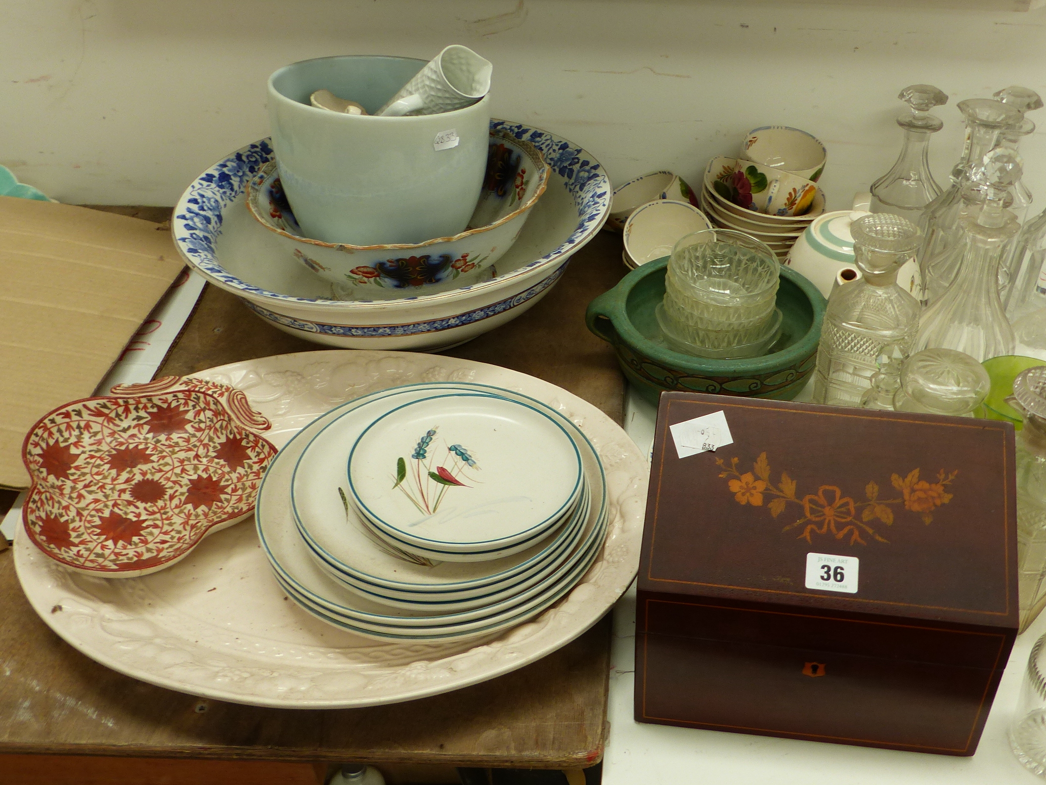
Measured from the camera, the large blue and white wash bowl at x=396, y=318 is 39 inches away.
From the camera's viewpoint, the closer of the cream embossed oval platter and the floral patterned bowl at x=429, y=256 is the cream embossed oval platter.
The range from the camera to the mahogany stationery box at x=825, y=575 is 29 inches.
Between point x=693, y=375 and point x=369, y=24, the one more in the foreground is point x=693, y=375.
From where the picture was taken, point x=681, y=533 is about 30 inches away.
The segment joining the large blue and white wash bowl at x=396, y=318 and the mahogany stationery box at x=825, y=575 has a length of 18 inches.
